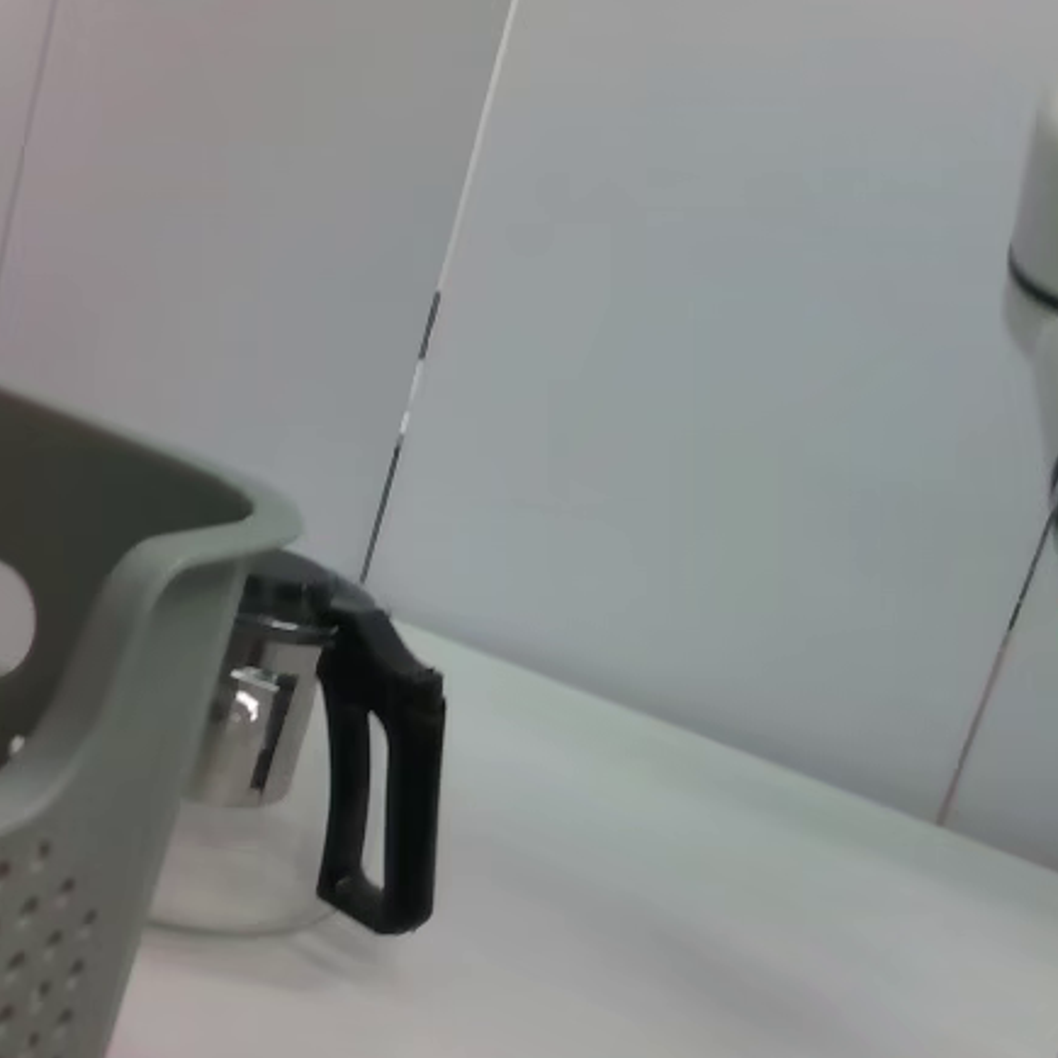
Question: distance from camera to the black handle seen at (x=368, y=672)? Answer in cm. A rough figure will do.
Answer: The black handle seen at (x=368, y=672) sits 49 cm from the camera.

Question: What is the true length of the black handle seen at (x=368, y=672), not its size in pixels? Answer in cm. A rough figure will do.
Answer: Measured end to end, the black handle seen at (x=368, y=672) is approximately 11 cm.

